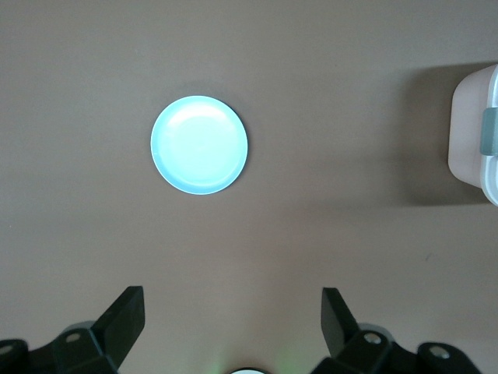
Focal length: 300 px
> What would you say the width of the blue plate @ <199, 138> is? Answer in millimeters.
~182mm
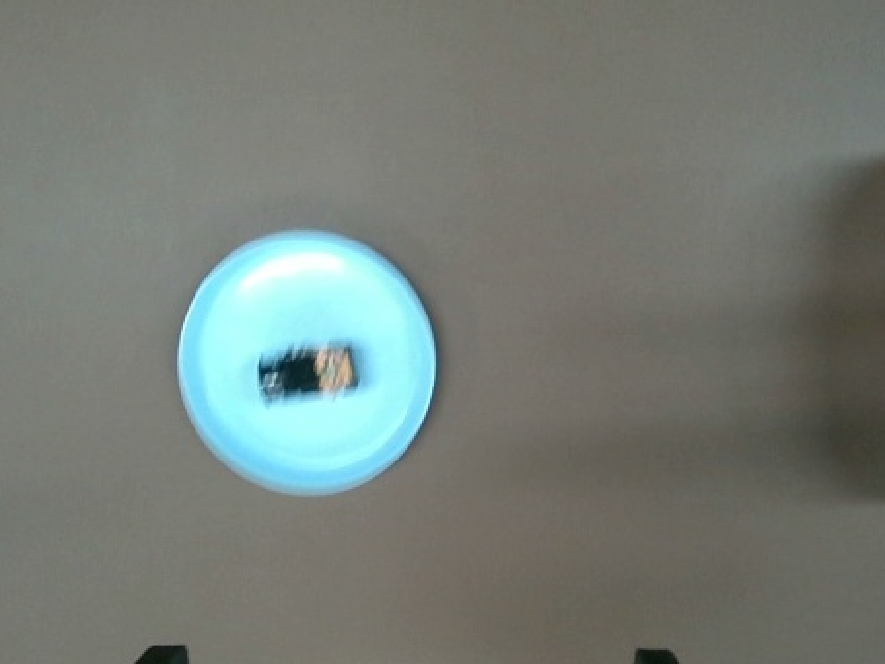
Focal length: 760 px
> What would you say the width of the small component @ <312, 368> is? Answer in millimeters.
~34mm
